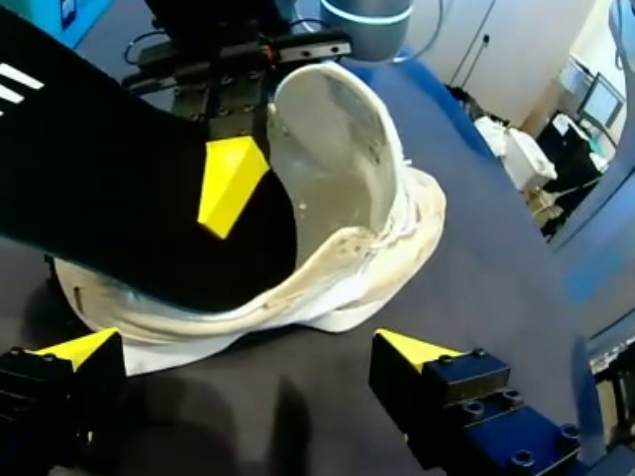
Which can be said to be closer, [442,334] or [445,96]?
[442,334]

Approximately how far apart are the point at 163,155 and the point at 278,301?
8.2 cm

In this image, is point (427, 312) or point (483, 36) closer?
point (427, 312)

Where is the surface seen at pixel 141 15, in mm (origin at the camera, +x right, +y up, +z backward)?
(-276, 367, -430)

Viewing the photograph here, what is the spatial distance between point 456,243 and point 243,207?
0.880 ft

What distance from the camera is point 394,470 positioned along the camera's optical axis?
0.647 feet

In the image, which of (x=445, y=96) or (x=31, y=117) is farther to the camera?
(x=445, y=96)

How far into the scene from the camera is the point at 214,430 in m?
0.177

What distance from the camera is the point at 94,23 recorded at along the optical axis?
378mm

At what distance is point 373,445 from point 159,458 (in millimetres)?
135

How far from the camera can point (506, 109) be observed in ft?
8.078

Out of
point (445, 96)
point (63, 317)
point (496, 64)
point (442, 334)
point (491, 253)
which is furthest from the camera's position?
point (496, 64)

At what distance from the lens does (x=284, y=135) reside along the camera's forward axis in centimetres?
16.7

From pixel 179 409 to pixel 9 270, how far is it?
155 millimetres

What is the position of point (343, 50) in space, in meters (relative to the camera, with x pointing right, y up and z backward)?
(0.017, 0.095, -0.159)

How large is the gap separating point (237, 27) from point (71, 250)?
0.458ft

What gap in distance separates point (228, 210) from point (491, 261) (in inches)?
12.40

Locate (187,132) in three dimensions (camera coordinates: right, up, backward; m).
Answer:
(-0.048, 0.040, -0.120)

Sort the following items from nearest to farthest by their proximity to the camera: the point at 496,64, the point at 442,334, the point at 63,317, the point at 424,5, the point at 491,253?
the point at 63,317, the point at 442,334, the point at 491,253, the point at 424,5, the point at 496,64

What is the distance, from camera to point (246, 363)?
209 mm

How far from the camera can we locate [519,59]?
6.887 ft

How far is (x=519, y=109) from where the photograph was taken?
245.5cm

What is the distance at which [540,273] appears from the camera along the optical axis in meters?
0.376
